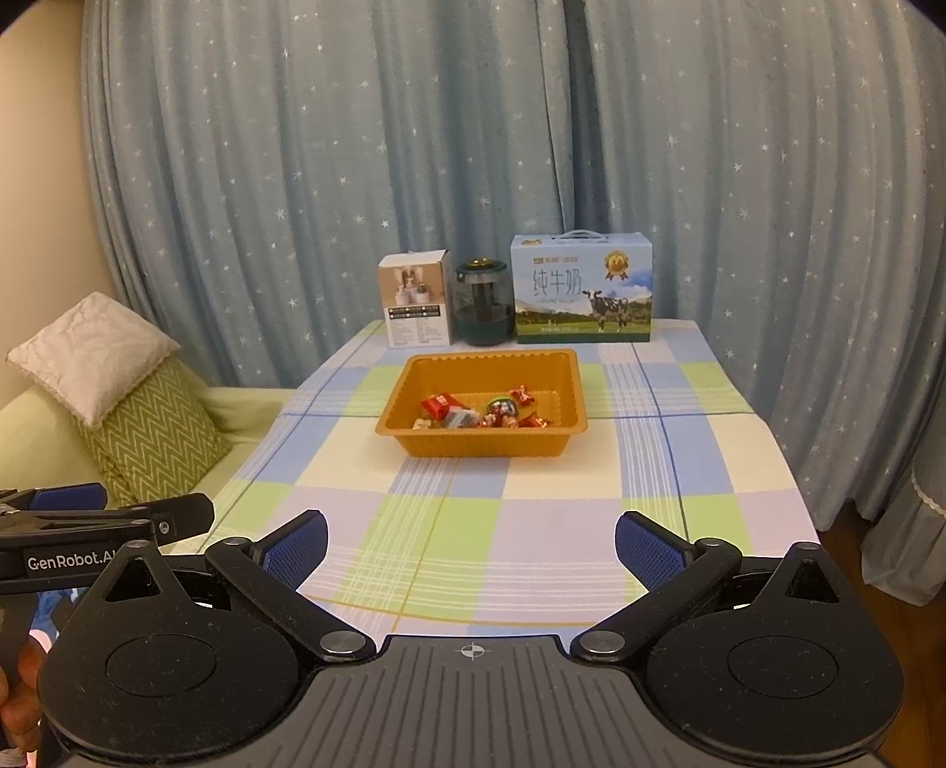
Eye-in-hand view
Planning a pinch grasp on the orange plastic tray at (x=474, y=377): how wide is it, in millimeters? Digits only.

274

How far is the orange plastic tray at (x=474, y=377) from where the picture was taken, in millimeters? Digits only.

732

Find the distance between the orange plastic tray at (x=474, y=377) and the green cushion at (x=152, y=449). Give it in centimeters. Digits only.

97.0

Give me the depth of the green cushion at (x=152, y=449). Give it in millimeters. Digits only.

1017

